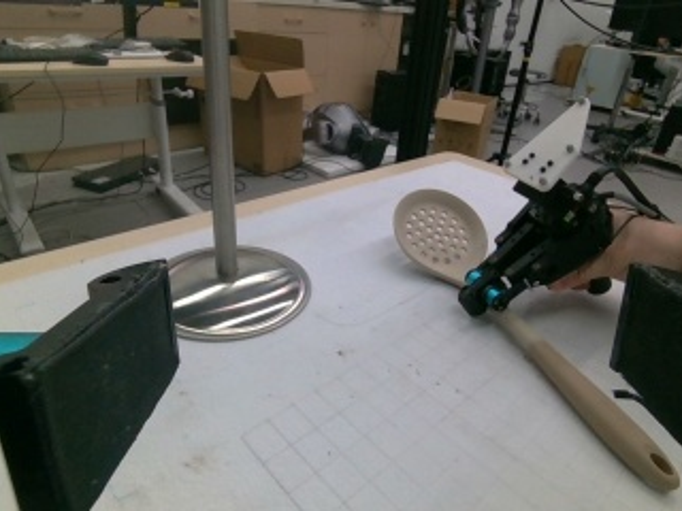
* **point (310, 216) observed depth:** 0.57 m
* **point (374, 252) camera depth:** 0.50 m
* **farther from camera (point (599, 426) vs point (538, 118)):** point (538, 118)
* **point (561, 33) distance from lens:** 4.51 m
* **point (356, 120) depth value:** 2.76 m
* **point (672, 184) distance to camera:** 2.85 m
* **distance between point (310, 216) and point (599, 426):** 0.38 m
